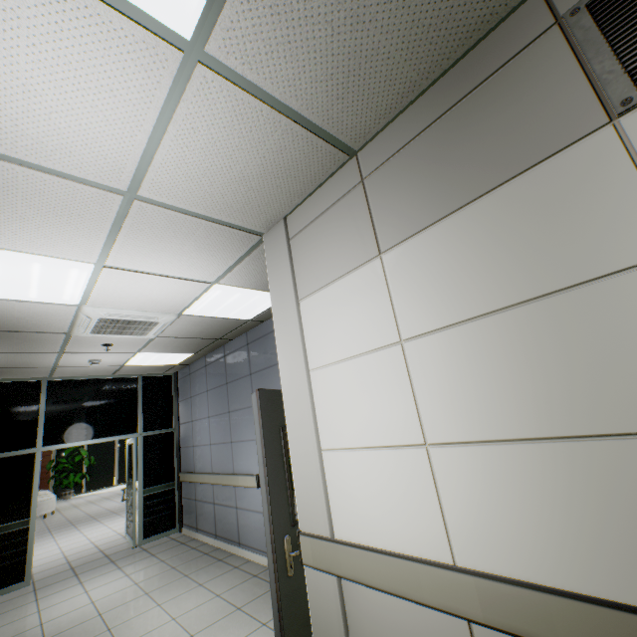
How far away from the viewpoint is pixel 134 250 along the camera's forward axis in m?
2.53

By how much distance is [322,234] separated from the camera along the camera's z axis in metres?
2.14

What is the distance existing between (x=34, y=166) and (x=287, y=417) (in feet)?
6.69

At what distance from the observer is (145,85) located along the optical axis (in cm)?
138

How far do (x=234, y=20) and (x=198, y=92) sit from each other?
34cm

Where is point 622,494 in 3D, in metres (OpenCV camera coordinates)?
(0.95, 0.55, 1.00)

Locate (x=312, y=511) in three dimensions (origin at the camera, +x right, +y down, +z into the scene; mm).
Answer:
(-40, 1185, 1960)

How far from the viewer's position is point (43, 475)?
14.8 meters

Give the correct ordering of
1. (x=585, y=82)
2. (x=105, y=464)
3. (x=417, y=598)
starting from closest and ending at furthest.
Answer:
1. (x=585, y=82)
2. (x=417, y=598)
3. (x=105, y=464)

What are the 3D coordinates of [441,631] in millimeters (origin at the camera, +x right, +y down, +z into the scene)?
(528, 1346, 1369)

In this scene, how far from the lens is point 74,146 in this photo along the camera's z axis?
62.9 inches

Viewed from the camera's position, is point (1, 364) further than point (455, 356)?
Yes

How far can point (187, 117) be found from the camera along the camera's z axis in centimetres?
155

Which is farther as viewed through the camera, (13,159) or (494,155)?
(13,159)

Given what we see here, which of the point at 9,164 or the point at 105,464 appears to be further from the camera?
the point at 105,464

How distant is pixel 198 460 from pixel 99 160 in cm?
586

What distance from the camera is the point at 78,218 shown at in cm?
209

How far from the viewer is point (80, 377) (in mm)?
6285

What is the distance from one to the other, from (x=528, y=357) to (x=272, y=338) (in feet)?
12.3

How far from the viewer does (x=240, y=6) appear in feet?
3.84

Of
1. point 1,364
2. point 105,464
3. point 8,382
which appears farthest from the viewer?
point 105,464

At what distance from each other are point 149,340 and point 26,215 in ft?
10.3

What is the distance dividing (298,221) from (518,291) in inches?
61.6
